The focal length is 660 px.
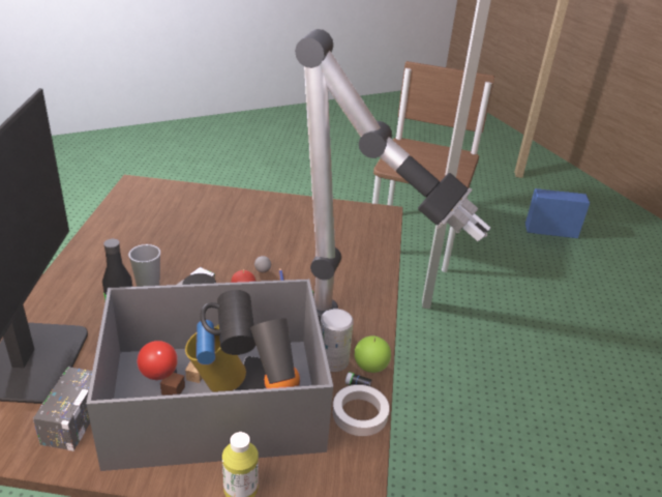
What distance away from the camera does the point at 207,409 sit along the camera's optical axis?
1091 mm

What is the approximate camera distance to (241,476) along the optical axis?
1.066 meters

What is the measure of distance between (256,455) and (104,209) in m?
1.019

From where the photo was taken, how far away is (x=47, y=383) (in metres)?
1.279

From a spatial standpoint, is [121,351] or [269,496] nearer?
[269,496]

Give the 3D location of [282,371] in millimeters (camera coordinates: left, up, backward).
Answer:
(85, -217, -1160)

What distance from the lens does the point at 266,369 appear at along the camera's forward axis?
1170mm

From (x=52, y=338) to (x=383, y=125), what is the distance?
822 mm

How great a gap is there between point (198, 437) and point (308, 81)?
0.661 meters

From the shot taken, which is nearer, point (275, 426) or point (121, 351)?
point (275, 426)

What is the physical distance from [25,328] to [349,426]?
671 mm

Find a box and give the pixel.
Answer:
[65,411]

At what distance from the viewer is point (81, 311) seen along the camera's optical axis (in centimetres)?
147.7

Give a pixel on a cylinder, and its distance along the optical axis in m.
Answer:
[205,344], 1.199 m

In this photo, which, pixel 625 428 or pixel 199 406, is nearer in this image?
pixel 199 406

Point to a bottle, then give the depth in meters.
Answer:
[240,467], 1.056 meters

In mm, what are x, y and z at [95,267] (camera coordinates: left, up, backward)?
(582, -47, -1613)

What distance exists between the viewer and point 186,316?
1347mm

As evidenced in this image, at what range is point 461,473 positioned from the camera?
7.336 feet

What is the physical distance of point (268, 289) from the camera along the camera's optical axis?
52.82 inches
